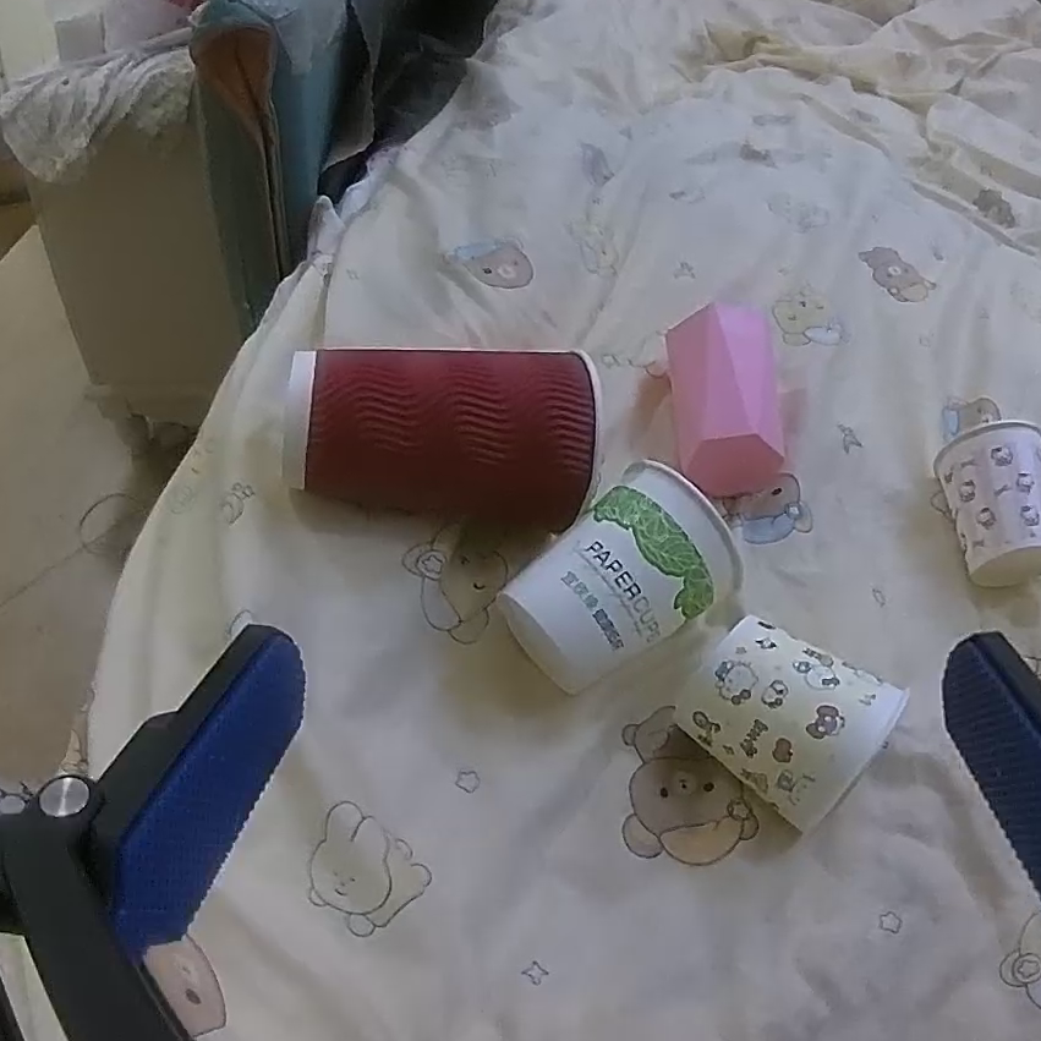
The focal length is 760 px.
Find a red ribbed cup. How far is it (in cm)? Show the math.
Location: (409, 432)
Endpoints: (285, 436), (596, 442)
Size in pixels = sqrt((596 - 285)**2 + (442 - 436)**2) = 311 px
Actual size ~ 12.7 cm
Depth = focal length * actual size / size in pixels = 760 * 12.7 / 311 = 31.0 cm
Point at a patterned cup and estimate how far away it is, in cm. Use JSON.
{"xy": [993, 476], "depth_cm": 35.7}
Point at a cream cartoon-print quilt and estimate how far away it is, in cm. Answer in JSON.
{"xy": [497, 929], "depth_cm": 21.2}
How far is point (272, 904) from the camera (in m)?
0.19
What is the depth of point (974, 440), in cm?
37.2
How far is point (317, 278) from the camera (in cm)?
41.5
